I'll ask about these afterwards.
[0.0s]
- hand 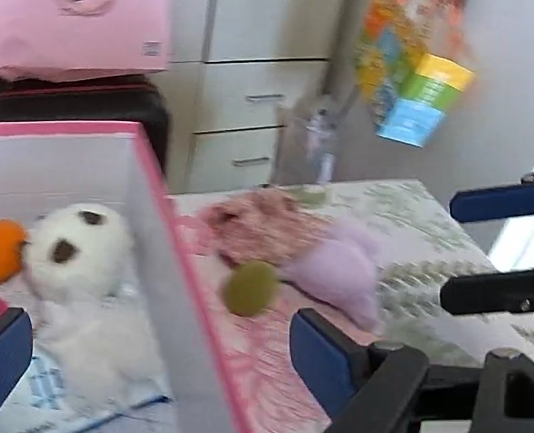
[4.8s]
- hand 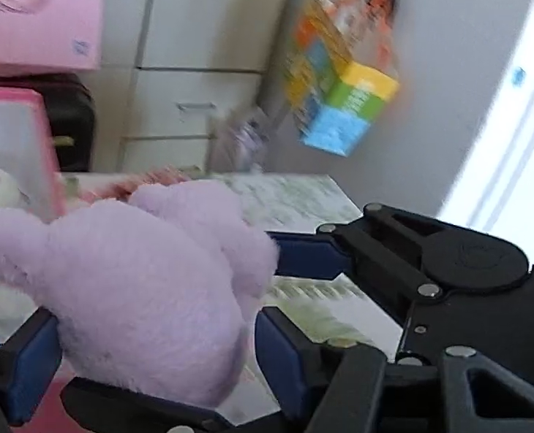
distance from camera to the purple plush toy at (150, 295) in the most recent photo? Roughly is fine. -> 15 centimeters
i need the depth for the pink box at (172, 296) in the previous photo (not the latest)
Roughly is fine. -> 34 centimeters
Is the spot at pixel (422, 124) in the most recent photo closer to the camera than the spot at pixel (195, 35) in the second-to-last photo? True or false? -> True
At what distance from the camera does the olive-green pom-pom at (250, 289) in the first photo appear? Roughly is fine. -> 42 centimeters
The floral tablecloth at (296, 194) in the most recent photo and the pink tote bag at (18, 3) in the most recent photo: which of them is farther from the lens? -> The pink tote bag
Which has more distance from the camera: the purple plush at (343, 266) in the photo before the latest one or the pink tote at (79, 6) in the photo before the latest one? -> The pink tote
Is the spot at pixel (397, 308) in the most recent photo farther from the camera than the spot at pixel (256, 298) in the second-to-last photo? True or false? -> False
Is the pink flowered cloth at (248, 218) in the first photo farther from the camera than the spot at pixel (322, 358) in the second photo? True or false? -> True
